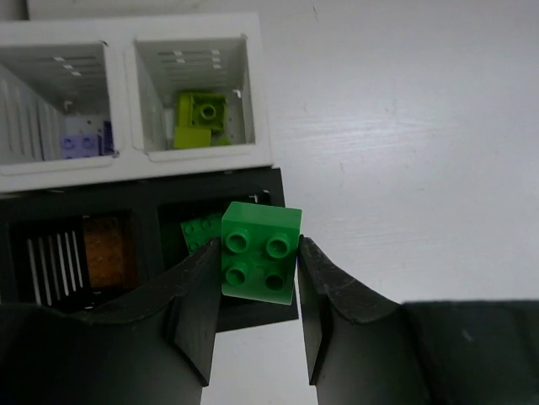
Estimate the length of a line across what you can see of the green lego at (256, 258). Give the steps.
Actual size: about 4.1 cm
Opposite edges: (252, 299), (263, 205)
Apparent size = sqrt((263 - 252)^2 + (299 - 205)^2) = 95 px
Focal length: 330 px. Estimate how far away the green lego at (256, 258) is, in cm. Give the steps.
Distance = focal length * actual size / apparent size = 330 * 4.1 / 95 = 14.2 cm
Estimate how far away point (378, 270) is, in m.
0.375
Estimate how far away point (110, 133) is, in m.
0.290
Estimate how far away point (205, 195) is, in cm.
22.1
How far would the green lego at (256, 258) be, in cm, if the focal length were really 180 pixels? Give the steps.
Distance = focal length * actual size / apparent size = 180 * 4.1 / 95 = 7.8 cm
